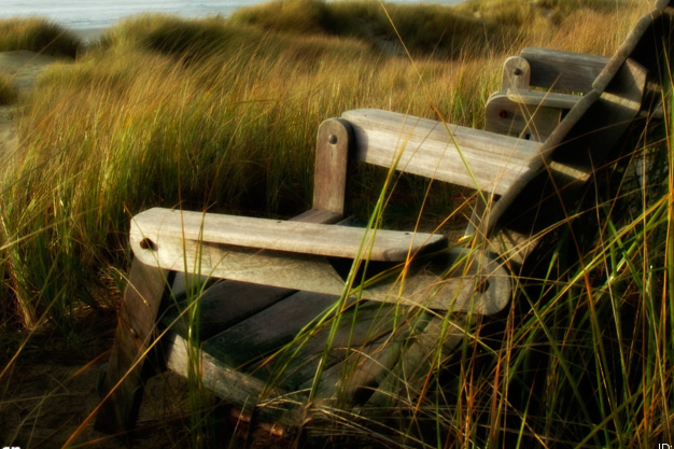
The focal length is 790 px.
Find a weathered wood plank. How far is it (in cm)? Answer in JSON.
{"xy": [319, 274], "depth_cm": 126.8}
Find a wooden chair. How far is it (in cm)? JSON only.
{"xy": [370, 277], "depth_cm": 129.8}
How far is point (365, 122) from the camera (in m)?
1.698
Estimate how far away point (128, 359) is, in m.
1.455
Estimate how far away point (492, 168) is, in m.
1.477
